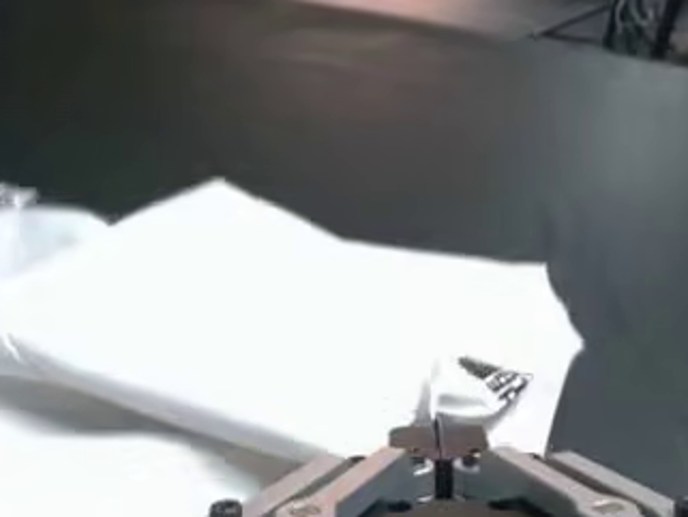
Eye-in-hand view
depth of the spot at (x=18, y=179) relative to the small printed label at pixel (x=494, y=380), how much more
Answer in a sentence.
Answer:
The depth gap between the small printed label at pixel (x=494, y=380) and the farther spot at (x=18, y=179) is 0.11 m.
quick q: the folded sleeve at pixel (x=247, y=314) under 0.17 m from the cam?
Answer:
No.
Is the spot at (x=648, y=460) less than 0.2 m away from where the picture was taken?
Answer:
No.
